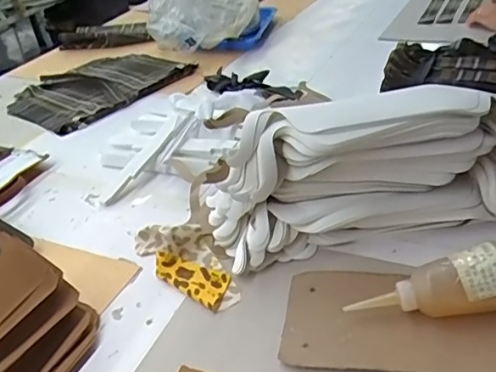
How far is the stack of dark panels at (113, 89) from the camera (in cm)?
115.5
